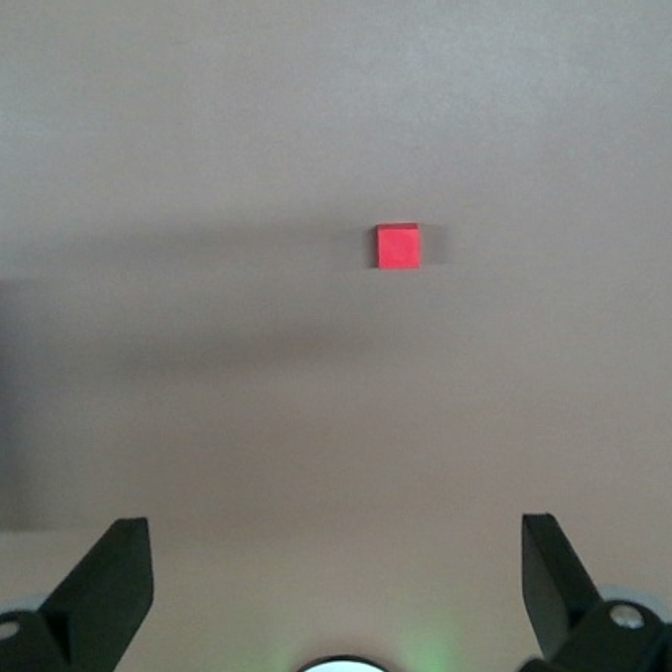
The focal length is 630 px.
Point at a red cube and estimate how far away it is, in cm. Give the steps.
Location: (399, 243)
Opposite edges: (398, 223), (398, 269)
Size in pixels = 269 - 223 = 46 px
Physical size ≈ 3.9 cm
Depth = focal length × physical size / size in pixels = 630 × 3.9 / 46 = 53.4 cm
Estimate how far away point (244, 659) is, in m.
0.685
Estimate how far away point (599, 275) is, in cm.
58.3
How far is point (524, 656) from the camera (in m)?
0.688
